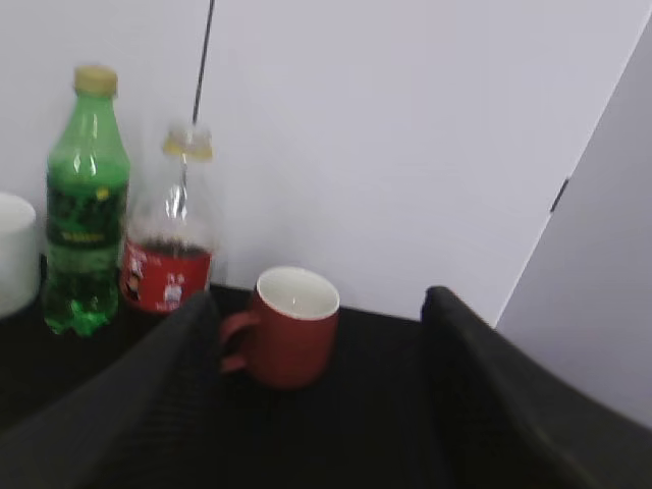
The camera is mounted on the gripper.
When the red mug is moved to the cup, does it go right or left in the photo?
left
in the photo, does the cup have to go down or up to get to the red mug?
down
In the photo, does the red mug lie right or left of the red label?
right
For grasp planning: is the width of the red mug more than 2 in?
yes
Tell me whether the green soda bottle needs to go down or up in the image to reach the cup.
down
